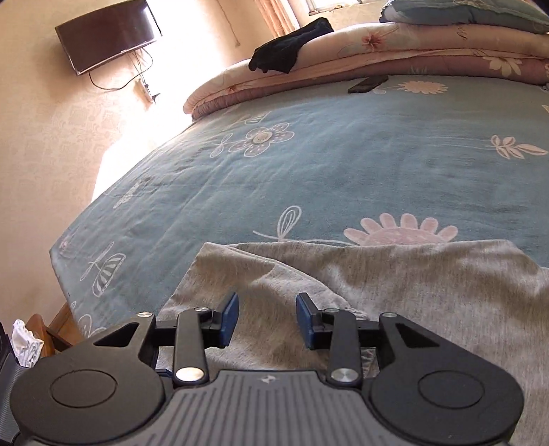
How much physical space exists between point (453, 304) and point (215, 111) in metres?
1.281

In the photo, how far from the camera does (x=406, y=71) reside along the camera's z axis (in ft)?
2.256

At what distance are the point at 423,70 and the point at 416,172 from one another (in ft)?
2.051

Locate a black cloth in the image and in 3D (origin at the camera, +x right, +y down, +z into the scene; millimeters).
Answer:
(291,45), at (64, -657, 806)

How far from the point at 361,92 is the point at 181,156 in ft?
1.881

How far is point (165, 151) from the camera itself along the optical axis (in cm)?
92.2

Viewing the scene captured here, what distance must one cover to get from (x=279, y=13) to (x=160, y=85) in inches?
51.30

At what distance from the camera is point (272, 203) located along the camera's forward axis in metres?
0.371

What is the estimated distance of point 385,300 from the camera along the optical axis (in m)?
0.195

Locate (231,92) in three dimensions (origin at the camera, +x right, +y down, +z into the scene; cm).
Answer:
(-19.5, -60.2, 108.7)

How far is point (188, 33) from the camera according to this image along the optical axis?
1648mm

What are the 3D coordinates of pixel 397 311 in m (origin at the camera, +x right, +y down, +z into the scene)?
(0.099, 0.069, 0.185)

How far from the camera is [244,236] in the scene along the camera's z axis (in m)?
0.337

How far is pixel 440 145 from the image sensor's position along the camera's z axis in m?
0.342

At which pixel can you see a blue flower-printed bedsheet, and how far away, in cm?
[347, 165], 38.3 cm

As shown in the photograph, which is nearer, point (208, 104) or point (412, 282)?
point (412, 282)

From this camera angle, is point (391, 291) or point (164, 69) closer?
point (391, 291)

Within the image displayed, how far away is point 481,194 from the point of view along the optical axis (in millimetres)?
243

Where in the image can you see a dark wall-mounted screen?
[108,33]

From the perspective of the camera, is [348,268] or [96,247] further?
[96,247]
